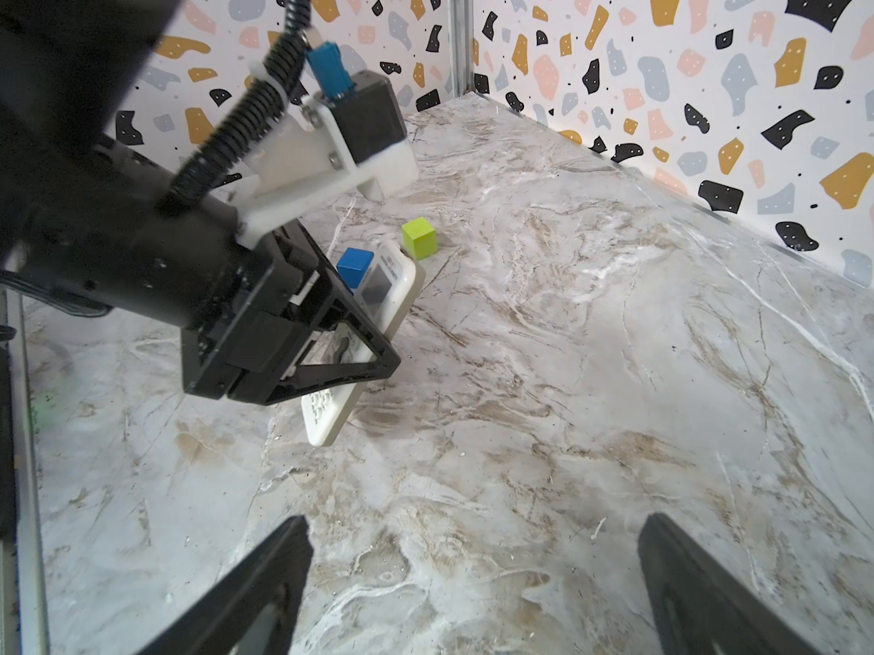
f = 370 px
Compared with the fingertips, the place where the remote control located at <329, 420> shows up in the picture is higher.
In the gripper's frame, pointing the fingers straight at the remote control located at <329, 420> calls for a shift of 91 mm to the left and 69 mm down.
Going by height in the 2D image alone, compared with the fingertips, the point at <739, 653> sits lower.
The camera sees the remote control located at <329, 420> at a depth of 234 mm.
